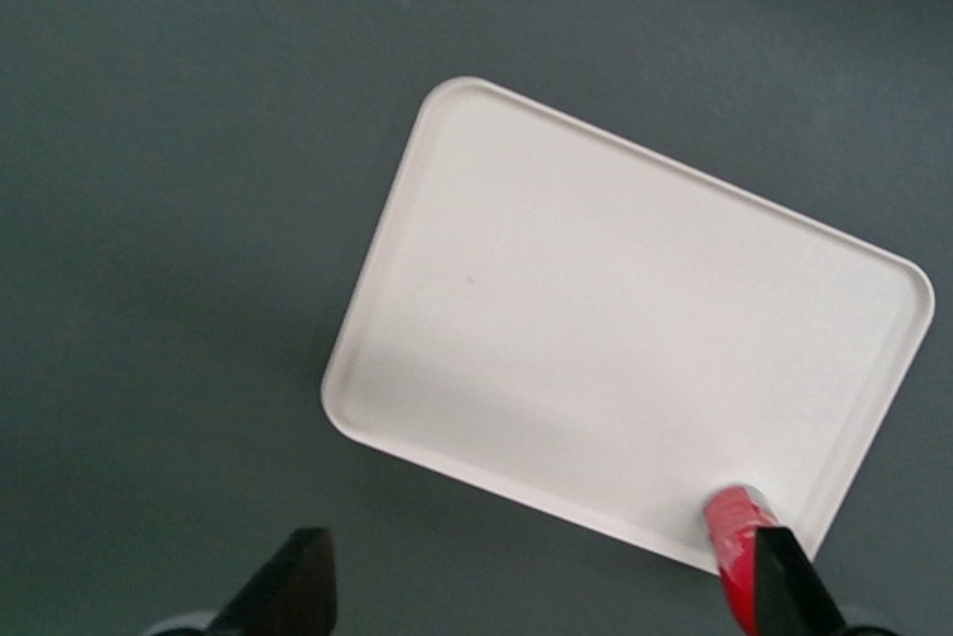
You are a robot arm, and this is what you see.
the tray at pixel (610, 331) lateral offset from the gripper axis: Right by 3 centimetres.
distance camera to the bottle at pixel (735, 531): 45 centimetres.
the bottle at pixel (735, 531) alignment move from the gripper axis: Right by 11 centimetres and down by 14 centimetres.
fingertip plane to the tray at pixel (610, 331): 34 centimetres.
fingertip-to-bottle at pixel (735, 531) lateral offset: Right by 11 centimetres.
